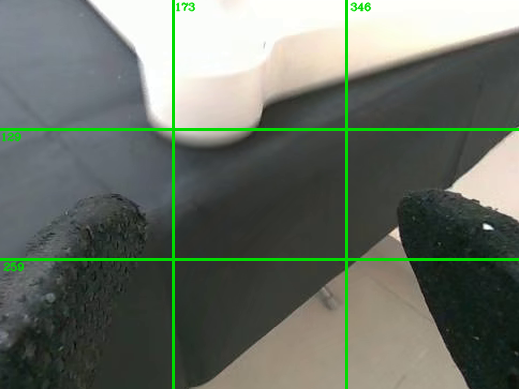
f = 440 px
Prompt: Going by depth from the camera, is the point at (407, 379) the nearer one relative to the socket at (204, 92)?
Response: no

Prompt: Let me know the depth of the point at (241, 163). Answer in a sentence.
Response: As far as I can tell, the point at (241, 163) is 0.198 m from the camera.

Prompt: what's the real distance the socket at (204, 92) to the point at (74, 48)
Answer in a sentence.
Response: The straight-line distance between the socket at (204, 92) and the point at (74, 48) is 0.143 m.

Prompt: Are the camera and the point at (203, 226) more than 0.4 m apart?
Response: no

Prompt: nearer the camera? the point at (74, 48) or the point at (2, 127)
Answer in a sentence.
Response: The point at (74, 48) and the point at (2, 127) differ in depth, and the closer of them is the point at (2, 127).

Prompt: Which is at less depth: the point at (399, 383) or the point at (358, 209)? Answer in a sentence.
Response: Comparing the point at (399, 383) and the point at (358, 209), the smaller distance from the camera belongs to the point at (358, 209).

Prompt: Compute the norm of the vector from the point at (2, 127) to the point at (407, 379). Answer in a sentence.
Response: The straight-line distance between the point at (2, 127) and the point at (407, 379) is 0.809 m.

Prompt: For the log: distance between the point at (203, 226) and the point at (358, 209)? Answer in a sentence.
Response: The distance separating the point at (203, 226) and the point at (358, 209) is roughly 0.111 m.

